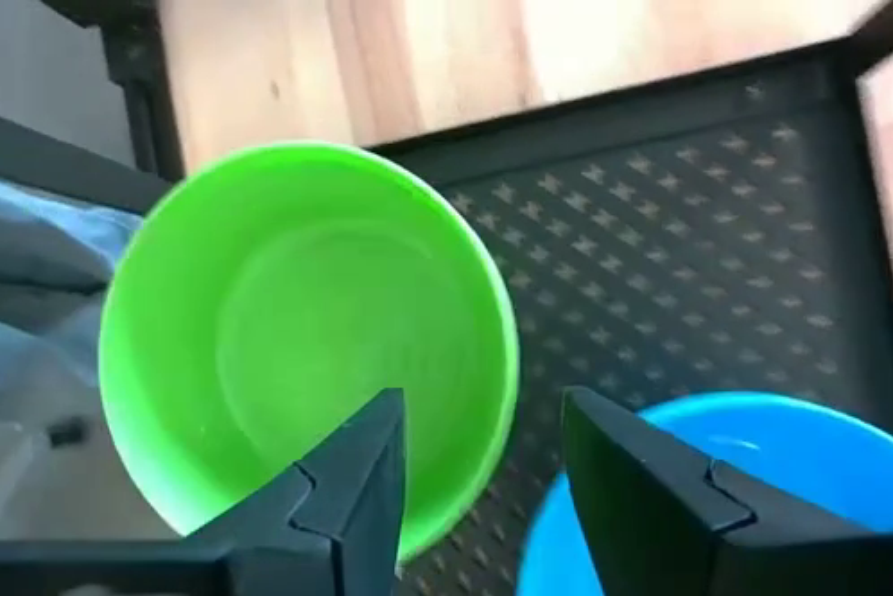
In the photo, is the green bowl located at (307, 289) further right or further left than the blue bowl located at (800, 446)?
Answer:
Left.
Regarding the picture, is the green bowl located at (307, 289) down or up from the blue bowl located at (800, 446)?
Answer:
Up.
